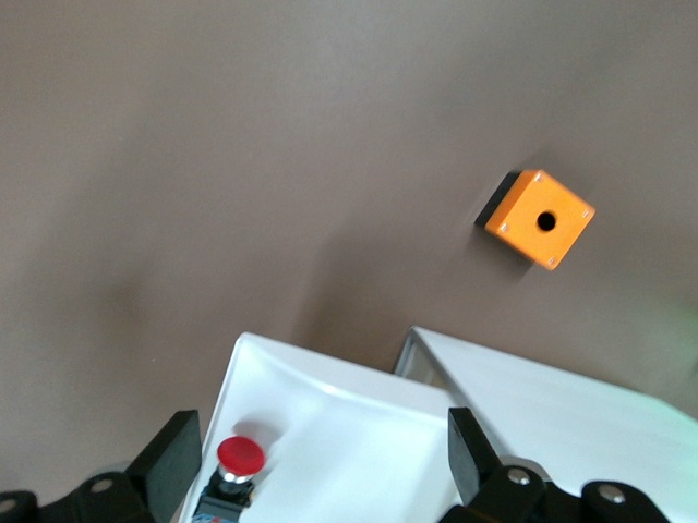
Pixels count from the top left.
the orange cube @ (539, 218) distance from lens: 43 centimeters
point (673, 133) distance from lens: 48 centimeters
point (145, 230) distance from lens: 45 centimeters
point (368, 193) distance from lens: 46 centimeters
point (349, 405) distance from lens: 35 centimeters
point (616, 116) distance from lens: 47 centimeters
